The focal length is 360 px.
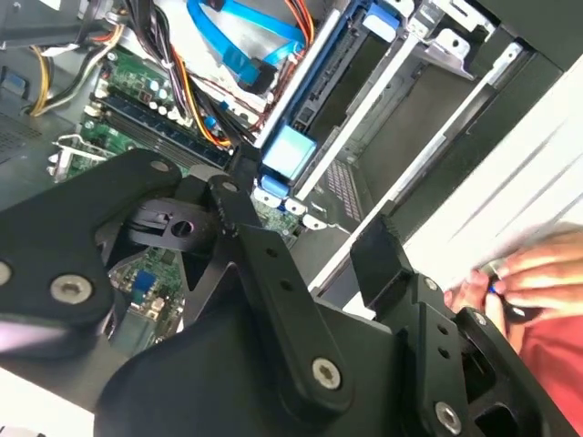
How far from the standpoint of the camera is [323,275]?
0.239 metres

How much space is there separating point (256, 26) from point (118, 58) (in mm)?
126

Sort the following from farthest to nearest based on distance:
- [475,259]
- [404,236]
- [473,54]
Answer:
1. [475,259]
2. [404,236]
3. [473,54]

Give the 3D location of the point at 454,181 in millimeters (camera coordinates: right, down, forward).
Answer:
(89, -19, 194)

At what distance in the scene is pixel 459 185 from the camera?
0.195 m

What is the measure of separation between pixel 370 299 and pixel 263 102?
0.701 feet

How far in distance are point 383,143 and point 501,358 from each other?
0.812 ft

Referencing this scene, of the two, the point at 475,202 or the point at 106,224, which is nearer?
the point at 106,224

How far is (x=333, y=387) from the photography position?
6.1cm

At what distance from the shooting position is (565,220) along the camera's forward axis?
1.321 feet

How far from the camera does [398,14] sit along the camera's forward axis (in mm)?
174

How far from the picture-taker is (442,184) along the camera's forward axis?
196mm

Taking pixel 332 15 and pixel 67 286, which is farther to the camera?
pixel 332 15

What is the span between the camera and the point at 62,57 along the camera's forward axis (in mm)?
328

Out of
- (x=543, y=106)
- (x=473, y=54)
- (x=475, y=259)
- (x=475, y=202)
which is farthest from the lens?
(x=475, y=259)

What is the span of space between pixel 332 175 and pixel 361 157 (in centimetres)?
6.8

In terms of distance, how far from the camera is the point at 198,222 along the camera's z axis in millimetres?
101

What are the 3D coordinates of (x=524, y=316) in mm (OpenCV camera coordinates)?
(263, 112, 401)

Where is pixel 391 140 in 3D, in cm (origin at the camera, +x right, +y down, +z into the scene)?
(8.6, -6.5, 30.7)

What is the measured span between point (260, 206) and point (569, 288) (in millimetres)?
325

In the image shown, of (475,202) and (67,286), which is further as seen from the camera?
(475,202)

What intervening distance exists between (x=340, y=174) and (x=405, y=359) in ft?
0.827

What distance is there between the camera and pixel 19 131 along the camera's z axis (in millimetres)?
310
